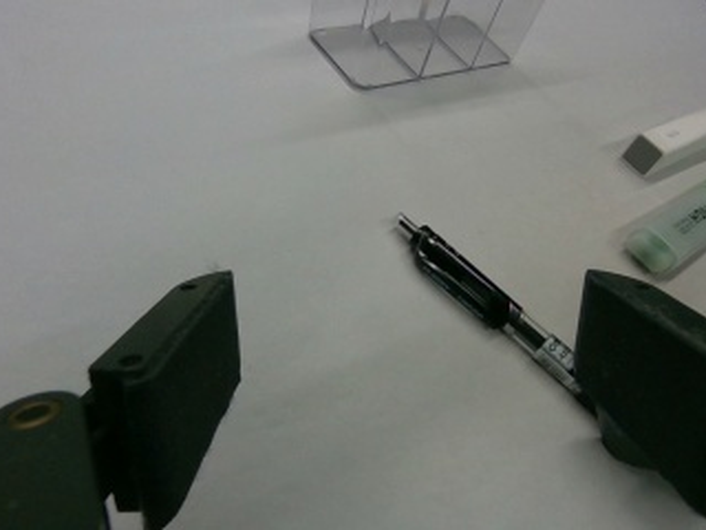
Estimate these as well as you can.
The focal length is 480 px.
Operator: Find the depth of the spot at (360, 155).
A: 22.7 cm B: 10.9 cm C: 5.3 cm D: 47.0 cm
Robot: A
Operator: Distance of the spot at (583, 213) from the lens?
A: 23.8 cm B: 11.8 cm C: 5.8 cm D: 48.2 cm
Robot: A
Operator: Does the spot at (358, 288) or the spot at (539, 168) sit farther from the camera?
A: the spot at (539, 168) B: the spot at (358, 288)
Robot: A
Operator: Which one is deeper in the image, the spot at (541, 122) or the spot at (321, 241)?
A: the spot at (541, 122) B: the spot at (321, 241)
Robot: A
